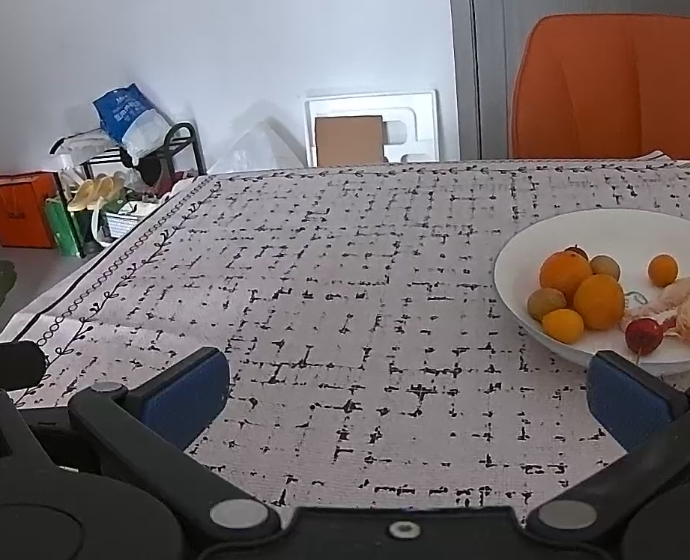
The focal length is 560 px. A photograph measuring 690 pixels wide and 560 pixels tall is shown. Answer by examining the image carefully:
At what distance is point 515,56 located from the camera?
5.422 feet

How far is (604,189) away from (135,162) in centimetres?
177.6

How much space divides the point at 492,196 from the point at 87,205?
194.7 cm

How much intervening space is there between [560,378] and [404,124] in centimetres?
162.5

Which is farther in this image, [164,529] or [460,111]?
[460,111]

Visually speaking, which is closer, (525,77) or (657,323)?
(657,323)

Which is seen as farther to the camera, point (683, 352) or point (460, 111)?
point (460, 111)

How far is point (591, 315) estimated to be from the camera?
1.155 ft

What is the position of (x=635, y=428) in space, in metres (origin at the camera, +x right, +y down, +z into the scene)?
(0.057, 0.031, 0.098)

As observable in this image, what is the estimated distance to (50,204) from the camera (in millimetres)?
2198

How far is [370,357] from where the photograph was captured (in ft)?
1.282

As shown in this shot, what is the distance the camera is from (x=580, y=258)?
38.4 cm

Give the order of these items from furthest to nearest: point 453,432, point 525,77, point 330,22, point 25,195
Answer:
point 25,195 > point 330,22 > point 525,77 > point 453,432

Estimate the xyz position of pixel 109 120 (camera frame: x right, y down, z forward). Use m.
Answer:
(-0.885, -0.561, 1.879)

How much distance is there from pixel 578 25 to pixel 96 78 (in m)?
1.947

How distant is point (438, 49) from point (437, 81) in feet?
0.375

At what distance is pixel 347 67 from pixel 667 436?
1900 mm

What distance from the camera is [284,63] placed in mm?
1860

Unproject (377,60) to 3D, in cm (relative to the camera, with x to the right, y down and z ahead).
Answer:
(10.0, -73.8, 178.0)

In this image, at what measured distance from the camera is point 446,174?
64.7 cm

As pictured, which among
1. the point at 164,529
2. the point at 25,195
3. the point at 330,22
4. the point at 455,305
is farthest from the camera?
the point at 25,195

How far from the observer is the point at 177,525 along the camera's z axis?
5.7 centimetres

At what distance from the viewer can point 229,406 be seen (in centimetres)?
36.7
